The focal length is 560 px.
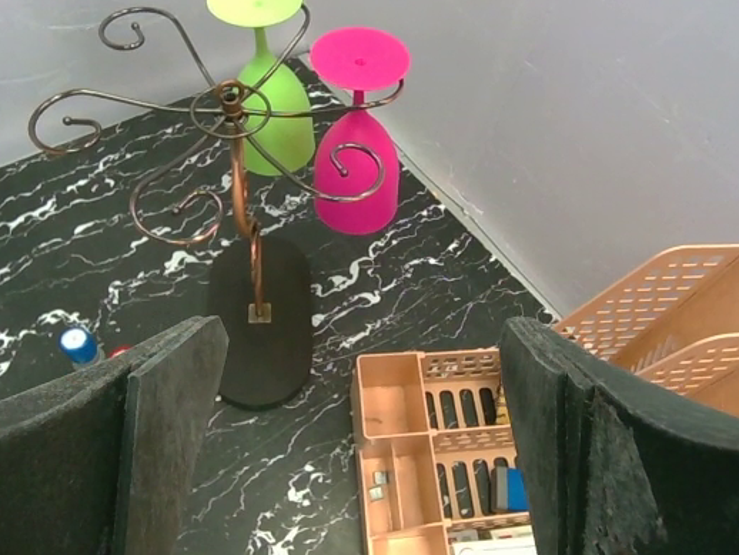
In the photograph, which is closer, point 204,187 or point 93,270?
point 93,270

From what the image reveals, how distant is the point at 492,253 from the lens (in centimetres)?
76.3

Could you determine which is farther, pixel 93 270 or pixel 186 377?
pixel 93 270

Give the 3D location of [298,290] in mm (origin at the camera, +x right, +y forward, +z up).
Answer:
(-84, 677, -15)

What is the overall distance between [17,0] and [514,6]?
567 mm

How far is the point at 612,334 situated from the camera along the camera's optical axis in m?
0.586

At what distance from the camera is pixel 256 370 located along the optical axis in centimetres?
61.9

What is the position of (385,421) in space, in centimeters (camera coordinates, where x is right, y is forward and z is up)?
(1.8, 61.9, -15.8)

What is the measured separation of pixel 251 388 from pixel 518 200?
40.2cm

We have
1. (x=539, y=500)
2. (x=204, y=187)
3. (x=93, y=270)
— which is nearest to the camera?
(x=539, y=500)

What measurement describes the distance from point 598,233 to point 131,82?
26.69 inches

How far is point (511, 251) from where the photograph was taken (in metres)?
0.760

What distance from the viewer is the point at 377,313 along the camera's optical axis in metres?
0.695

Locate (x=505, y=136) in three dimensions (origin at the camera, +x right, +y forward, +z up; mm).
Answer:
(169, 688, 175)

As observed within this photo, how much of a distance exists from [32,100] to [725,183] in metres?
0.829

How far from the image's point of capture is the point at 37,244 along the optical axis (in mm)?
691

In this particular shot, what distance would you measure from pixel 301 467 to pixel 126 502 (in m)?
0.517

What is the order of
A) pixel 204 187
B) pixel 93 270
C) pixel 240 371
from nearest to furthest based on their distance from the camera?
1. pixel 240 371
2. pixel 93 270
3. pixel 204 187

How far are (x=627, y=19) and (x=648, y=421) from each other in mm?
539

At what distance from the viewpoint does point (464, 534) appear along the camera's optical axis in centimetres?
50.1

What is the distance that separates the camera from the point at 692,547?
64mm

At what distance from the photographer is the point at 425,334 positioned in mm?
687

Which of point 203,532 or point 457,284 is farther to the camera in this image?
point 457,284
